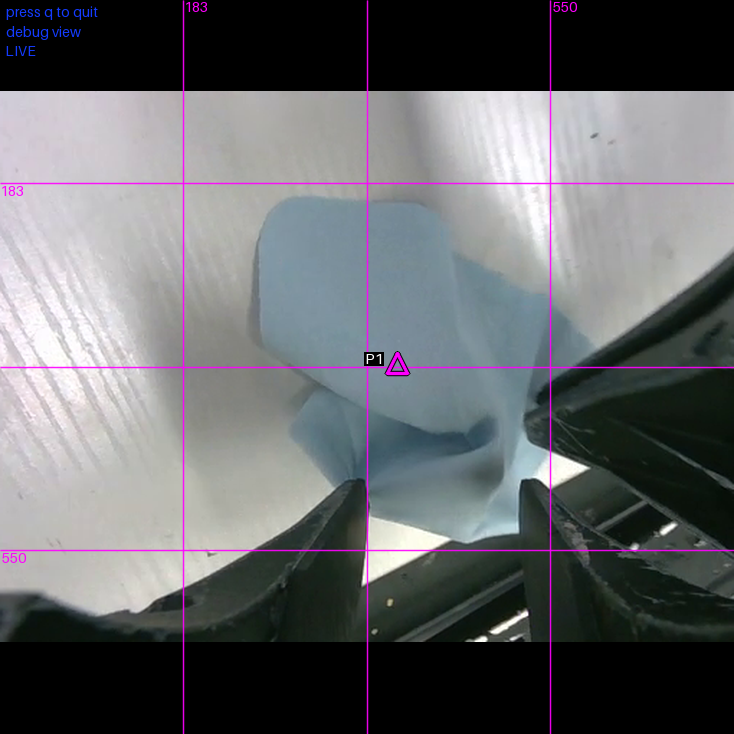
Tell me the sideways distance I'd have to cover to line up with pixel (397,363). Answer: 12 mm left
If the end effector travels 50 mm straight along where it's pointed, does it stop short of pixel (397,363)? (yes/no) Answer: no
